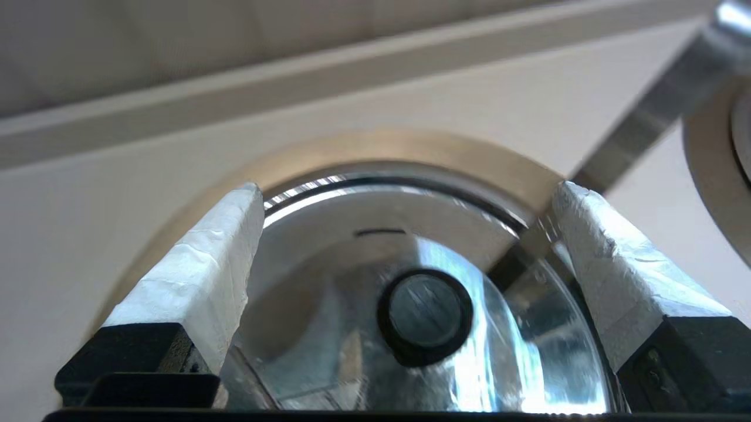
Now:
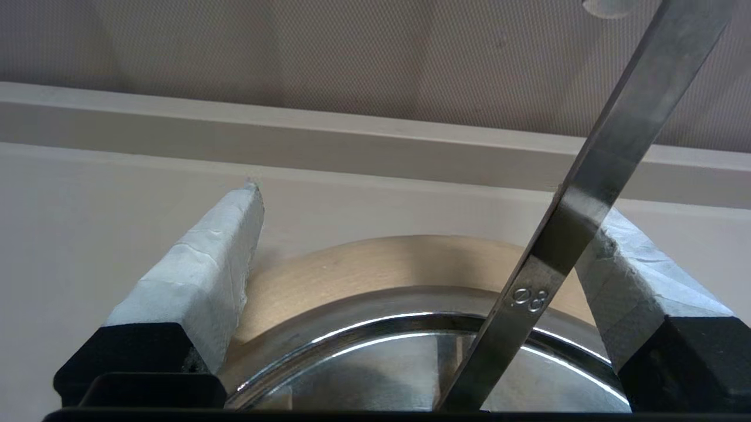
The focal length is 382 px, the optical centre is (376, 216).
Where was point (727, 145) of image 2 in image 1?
[498, 16]
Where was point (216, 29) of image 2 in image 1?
[75, 36]
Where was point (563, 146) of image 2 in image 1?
[375, 51]
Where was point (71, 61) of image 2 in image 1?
out of view
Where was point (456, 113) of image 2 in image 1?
[291, 50]
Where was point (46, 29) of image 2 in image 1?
out of view
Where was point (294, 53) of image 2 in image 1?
[146, 38]
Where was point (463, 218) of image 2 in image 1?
[318, 127]
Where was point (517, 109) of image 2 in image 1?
[333, 33]
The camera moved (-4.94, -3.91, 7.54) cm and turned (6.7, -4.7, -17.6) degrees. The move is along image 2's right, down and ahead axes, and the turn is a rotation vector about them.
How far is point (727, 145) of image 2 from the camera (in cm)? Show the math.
In image 1: (498, 16)
Lens distortion: small
With the camera's turn undone = (498, 16) rotated by (-6.7, 4.7, 17.6) degrees = (575, 113)
Disparity in x = 575 − 727 = -152 px
Pixels from centre = 575 − 376 = 199 px
Depth = (focal length × move right − pixels from centre × move ahead) ÷ disparity = (382 × (-4.94) − 199 × 7.54) ÷ (-152) = (-1887.08 − 1500.46) ÷ (-152) = -3387.54 ÷ (-152) = 22.3 cm
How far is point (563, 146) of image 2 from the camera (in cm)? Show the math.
In image 1: (375, 51)
Lens distortion: small
With the camera's turn undone = (375, 51) rotated by (-6.7, 4.7, 17.6) degrees = (447, 112)
Disparity in x = 447 − 563 = -116 px
Pixels from centre = 447 − 376 = 71 px
Depth = (focal length × move right − pixels from centre × move ahead) ÷ disparity = (382 × (-4.94) − 71 × 7.54) ÷ (-116) = (-1887.08 − 535.34) ÷ (-116) = -2422.42 ÷ (-116) = 20.9 cm
